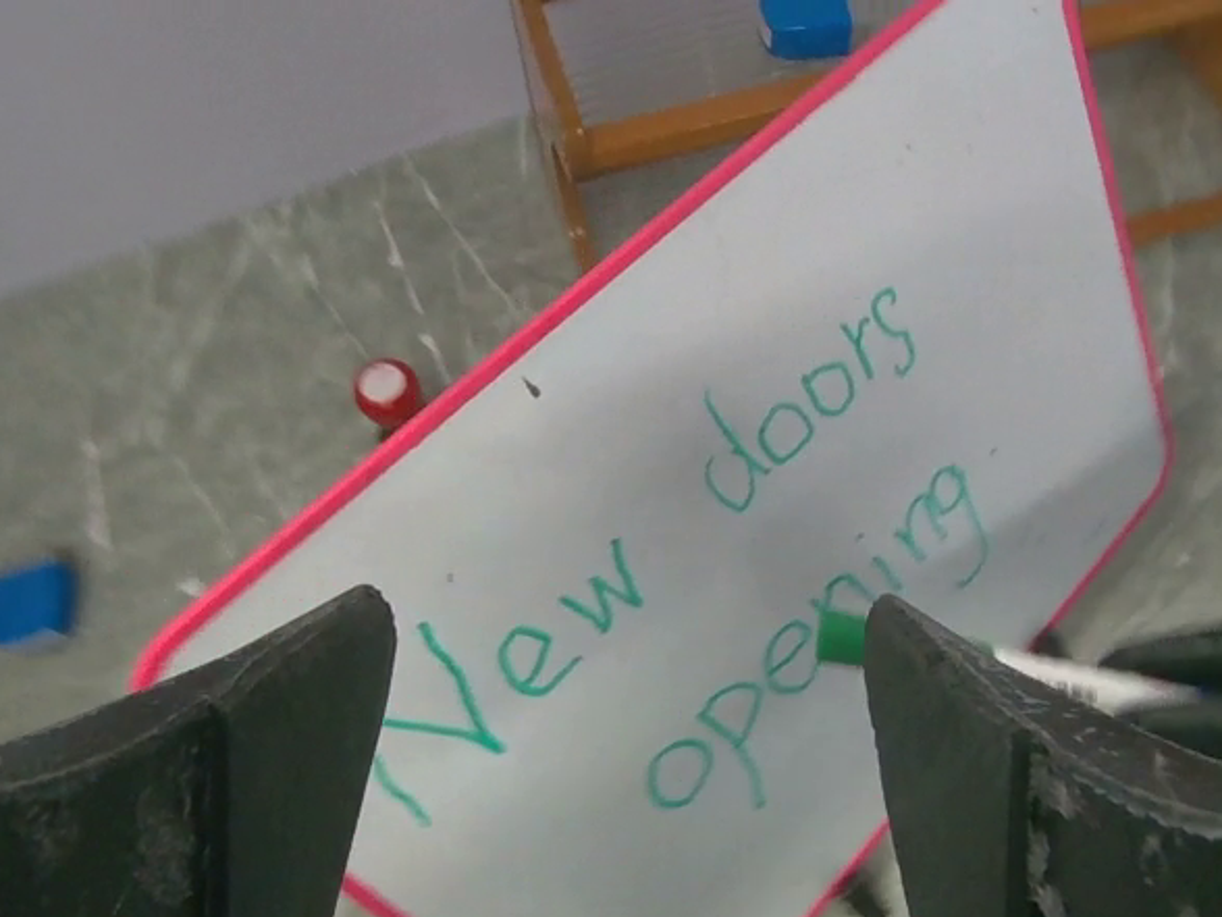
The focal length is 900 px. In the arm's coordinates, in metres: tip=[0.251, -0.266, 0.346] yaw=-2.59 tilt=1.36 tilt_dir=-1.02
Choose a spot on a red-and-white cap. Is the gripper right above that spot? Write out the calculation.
Red-and-white cap: at (387, 389)
Where the gripper would land: (641, 803)
Offset right in the image ≈ -0.143 m
Offset up in the image ≈ 0.220 m
Image right, in the arm's axes = (cos(yaw), sin(yaw)) = (cos(-2.59), sin(-2.59)) = (-0.852, -0.524)
Image up, in the arm's axes = (-sin(yaw), cos(yaw)) = (0.524, -0.852)
Move = offset right · image right + offset up · image up = -0.143 · (-0.852, -0.524) + 0.220 · (0.524, -0.852) = (0.237, -0.113) m
New position = tip + move = (0.251, -0.266) + (0.237, -0.113) = (0.488, -0.379) m
Distance to move = √(0.237² + (-0.113)²) = 0.263 m
Lined up (within 0.02 m)? 0.263 ≥ 0.02, so no
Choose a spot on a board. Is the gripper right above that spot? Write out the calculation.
Board: at (948, 250)
Where the gripper would land: (641, 803)
Offset right in the image ≈ 0.118 m
Offset up in the image ≈ 0.199 m
Image right, in the arm's axes = (cos(yaw), sin(yaw)) = (cos(-2.59), sin(-2.59)) = (-0.852, -0.524)
Image up, in the arm's axes = (-sin(yaw), cos(yaw)) = (0.524, -0.852)
Move = offset right · image right + offset up · image up = 0.118 · (-0.852, -0.524) + 0.199 · (0.524, -0.852) = (0.004, -0.231) m
New position = tip + move = (0.251, -0.266) + (0.004, -0.231) = (0.255, -0.497) m
Distance to move = √(0.004² + (-0.231)²) = 0.231 m
Lined up (within 0.02 m)? 0.231 ≥ 0.02, so no
